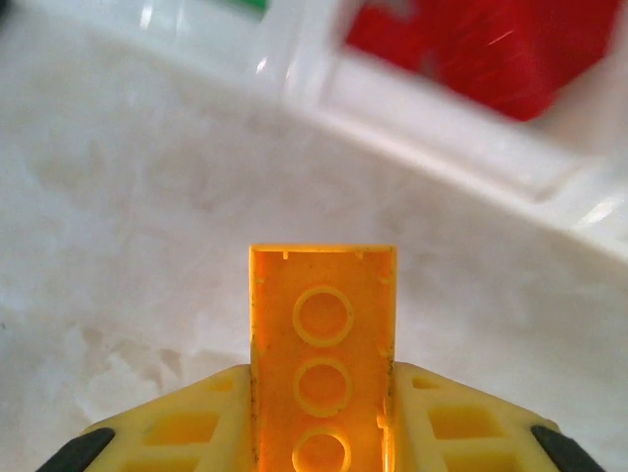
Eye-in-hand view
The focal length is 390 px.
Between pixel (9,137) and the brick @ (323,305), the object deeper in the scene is pixel (9,137).
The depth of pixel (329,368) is 82 mm.
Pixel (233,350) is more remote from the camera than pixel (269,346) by 90 mm.
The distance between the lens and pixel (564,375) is 173 mm.
